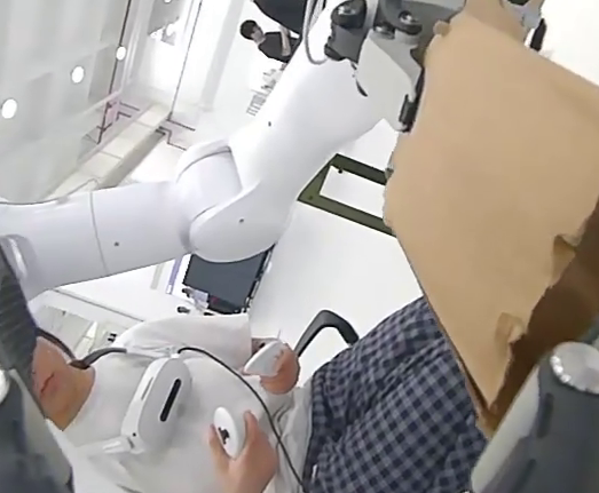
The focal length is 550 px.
A string stretched from point [432, 2] to point [7, 296] would measure 208 mm.
The range from the camera to point [62, 28] is 5724 mm.
The distance between the lens and point [557, 453] is 72 mm.
Point [219, 36] is at a depth of 6160 mm.
The distance between the camera and point [104, 49] comes out to 6507 mm.
The segment joining point [87, 228] and point [219, 36] has a length of 6170 mm.
